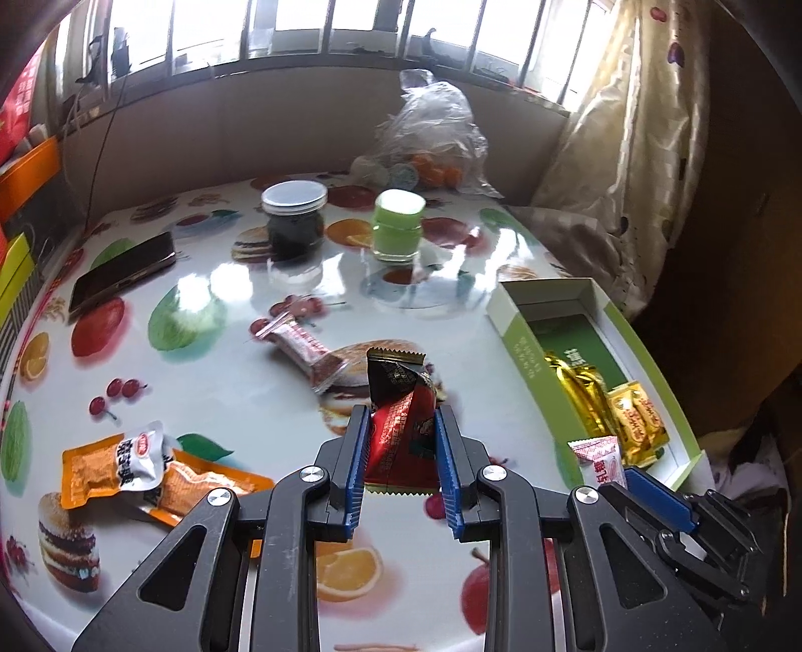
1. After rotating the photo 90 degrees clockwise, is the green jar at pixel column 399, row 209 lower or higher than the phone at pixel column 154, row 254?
lower
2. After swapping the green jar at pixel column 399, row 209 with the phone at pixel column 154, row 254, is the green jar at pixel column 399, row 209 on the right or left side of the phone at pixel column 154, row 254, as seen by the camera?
left
